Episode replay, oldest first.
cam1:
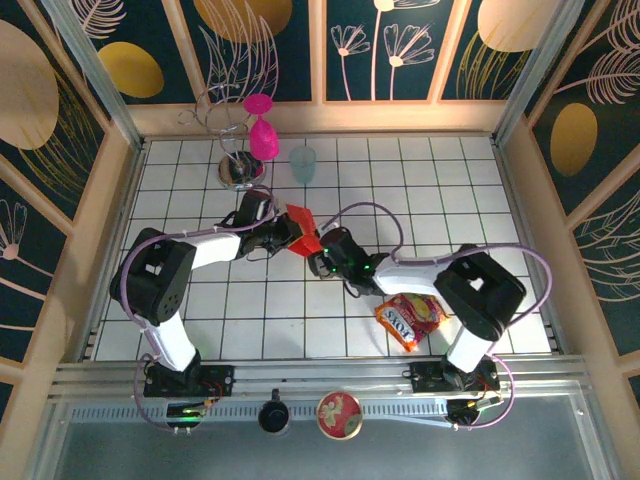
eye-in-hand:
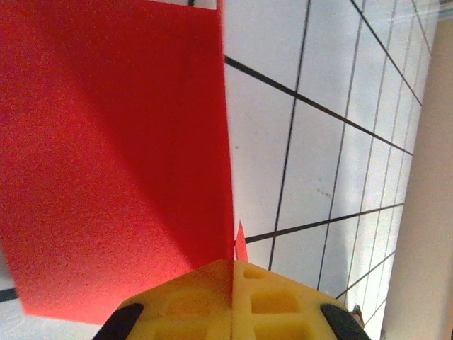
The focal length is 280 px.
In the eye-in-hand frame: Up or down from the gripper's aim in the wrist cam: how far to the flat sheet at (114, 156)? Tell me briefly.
30 millimetres up.
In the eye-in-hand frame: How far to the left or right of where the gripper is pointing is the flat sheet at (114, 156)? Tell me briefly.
44 millimetres left, roughly.
